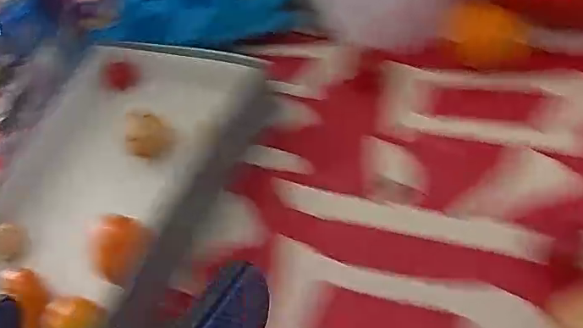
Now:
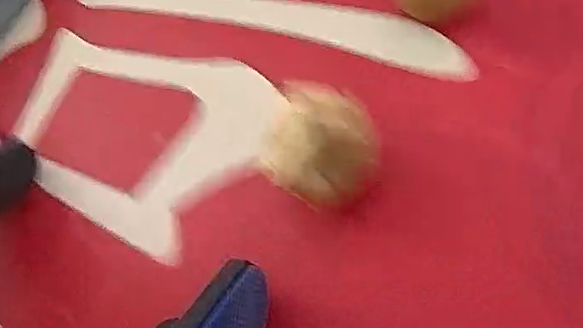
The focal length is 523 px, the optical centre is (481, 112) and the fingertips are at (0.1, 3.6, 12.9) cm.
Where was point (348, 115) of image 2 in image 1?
out of view
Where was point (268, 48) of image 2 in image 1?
[525, 276]
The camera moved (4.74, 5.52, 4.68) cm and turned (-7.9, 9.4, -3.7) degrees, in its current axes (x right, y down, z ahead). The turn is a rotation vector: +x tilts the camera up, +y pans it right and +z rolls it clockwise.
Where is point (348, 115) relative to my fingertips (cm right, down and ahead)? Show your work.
Match in image 1: out of view, so can't triangulate
Depth ≈ 11.6 cm
Right of the camera = (x − centre x) × depth / focal length = (348 − 481) × 11.6 / 523 = -2.9 cm
Down from the camera = (y − centre y) × depth / focal length = (115 − 112) × 11.6 / 523 = 0.1 cm
From the fingertips = (right, down, depth) − fingertips = (-2.9, 0.1, 11.6) − (0.1, 3.6, 12.9) = (-3.0, -3.5, -1.3) cm
Between the fingers? no
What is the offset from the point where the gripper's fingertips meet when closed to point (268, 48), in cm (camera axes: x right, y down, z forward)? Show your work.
Match in image 1: (525, 276)
Lens distortion: too large to triangulate
Depth ≈ 15.4 cm
Right of the camera ≈ -6.7 cm
Down from the camera ≈ -2.0 cm
From the fingertips = (right, down, depth) − fingertips = (-6.7, -2.0, 15.4) − (0.1, 3.6, 12.9) = (-6.8, -5.6, 2.5) cm
Between the fingers? no
